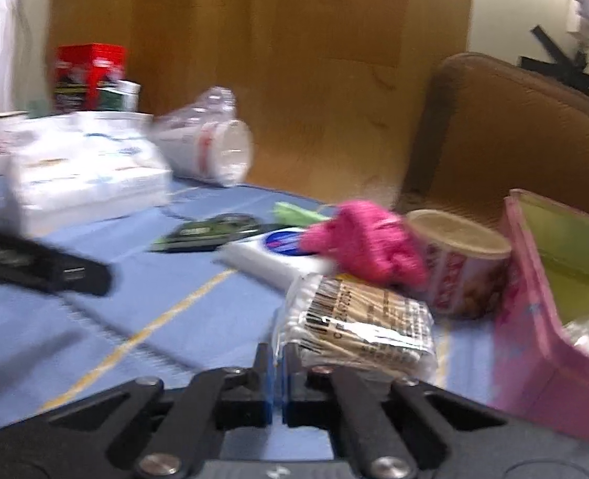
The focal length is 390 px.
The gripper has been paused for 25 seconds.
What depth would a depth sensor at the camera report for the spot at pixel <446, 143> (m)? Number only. 0.451
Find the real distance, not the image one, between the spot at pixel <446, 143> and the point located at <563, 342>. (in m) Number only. 0.376
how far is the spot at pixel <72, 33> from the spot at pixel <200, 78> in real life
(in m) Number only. 0.304
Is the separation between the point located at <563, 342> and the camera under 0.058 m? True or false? False
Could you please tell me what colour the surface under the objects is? The objects are on a blue surface with yellow lines on it.
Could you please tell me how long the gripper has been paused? The gripper has been paused for 25 seconds.
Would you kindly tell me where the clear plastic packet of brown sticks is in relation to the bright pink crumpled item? In front of it.
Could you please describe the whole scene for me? Assorted household items are spread across a tabletop, including a clear packet with brown contents, a bright pink crumpled item, a round container and a pink open box on the right. White packages, a stack of cups in plastic and a red box sit further back on the left. Black gripper parts are visible at the bottom, and there is a brown wooden panel behind the items.
